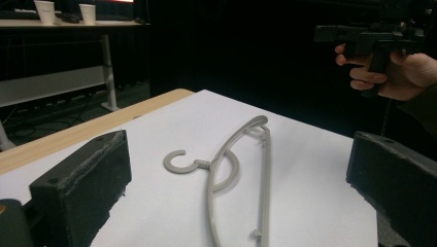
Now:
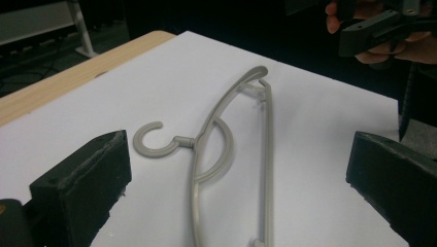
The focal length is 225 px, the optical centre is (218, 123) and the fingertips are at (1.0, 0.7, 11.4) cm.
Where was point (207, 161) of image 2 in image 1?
[219, 178]
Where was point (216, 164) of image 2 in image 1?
[227, 179]
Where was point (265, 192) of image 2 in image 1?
[263, 202]
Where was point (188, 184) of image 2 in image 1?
[205, 192]
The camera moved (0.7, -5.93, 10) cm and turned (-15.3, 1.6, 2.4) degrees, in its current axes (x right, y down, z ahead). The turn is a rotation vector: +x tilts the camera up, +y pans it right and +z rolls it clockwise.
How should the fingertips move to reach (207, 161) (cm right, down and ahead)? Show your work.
In image 1: (219, 178)
Lens distortion: small
Without the rotation = (219, 178) rotated by (15.3, -1.6, -2.4) degrees = (214, 117)
Parallax in y = 117 − 161 = -44 px
Pixels from centre = 117 − 123 = -6 px
Depth = (focal length × move down − pixels from centre × move ahead) ÷ parallax = (225 × (-5.93) − (-6) × 10) ÷ (-44) = (-1334.25 − (-60)) ÷ (-44) = -1274.25 ÷ (-44) = 29.0 cm
Right of the camera = (x − centre x) × depth ÷ focal length = (207 − 218) × 29.0 ÷ 225 = -1.4 cm
Down from the camera = (y − centre y) × depth ÷ focal length = (161 − 123) × 29.0 ÷ 225 = 4.9 cm
Offset = (right, down, depth) − fingertips = (-1.4, 4.9, 29.0) − (1.0, 0.7, 11.4) = (-2.4, 4.2, 17.6) cm
Between the fingers? no
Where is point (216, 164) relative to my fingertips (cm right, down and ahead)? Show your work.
In image 1: (227, 179)
Lens distortion: small
Without the rotation = (227, 179) rotated by (15.3, -1.6, -2.4) degrees = (222, 118)
Parallax in y = 118 − 164 = -46 px
Pixels from centre = 118 − 123 = -5 px
Depth = (focal length × move down − pixels from centre × move ahead) ÷ parallax = (225 × (-5.93) − (-5) × 10) ÷ (-46) = (-1334.25 − (-50)) ÷ (-46) = -1284.25 ÷ (-46) = 27.9 cm
Right of the camera = (x − centre x) × depth ÷ focal length = (216 − 218) × 27.9 ÷ 225 = -0.2 cm
Down from the camera = (y − centre y) × depth ÷ focal length = (164 − 123) × 27.9 ÷ 225 = 5.1 cm
Offset = (right, down, depth) − fingertips = (-0.2, 5.1, 27.9) − (1.0, 0.7, 11.4) = (-1.2, 4.4, 16.5) cm
Between the fingers? no
